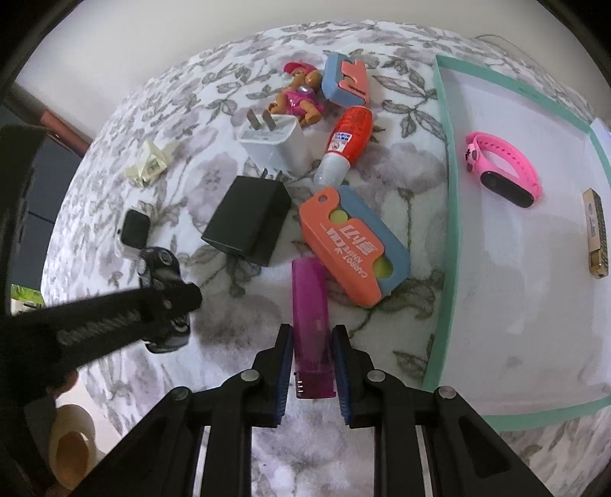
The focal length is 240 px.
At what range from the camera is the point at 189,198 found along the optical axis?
0.622 ft

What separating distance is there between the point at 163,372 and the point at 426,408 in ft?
0.634

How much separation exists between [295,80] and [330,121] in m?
0.052

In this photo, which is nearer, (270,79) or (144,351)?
(144,351)

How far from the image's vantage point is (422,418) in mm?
62

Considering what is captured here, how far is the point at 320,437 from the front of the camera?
0.120 metres

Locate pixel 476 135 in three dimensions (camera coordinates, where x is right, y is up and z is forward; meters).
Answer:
(0.122, 0.099, 0.119)

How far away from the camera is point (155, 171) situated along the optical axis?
0.211 m

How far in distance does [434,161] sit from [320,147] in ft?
0.287

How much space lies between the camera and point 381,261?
4.67 inches

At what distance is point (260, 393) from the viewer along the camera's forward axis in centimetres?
7.2

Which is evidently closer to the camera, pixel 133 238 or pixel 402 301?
pixel 402 301

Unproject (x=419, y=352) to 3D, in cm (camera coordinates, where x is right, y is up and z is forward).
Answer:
(6.3, -4.8, 11.9)

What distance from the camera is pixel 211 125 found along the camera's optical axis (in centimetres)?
21.2

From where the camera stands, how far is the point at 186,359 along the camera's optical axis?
0.154 meters

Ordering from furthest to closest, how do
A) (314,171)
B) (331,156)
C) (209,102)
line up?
(209,102) > (314,171) > (331,156)

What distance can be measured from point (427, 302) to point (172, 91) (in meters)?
0.503

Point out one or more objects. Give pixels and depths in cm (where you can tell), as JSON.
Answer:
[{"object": "car", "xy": [160, 268], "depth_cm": 13.3}, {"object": "small brown bar", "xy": [595, 233]}, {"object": "white charger", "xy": [273, 145], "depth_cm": 13.0}, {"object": "red glue bottle", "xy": [349, 138], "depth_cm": 14.0}, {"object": "black charger", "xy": [248, 222], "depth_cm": 13.3}, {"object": "orange-and-blue holder", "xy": [351, 245], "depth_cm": 12.2}]
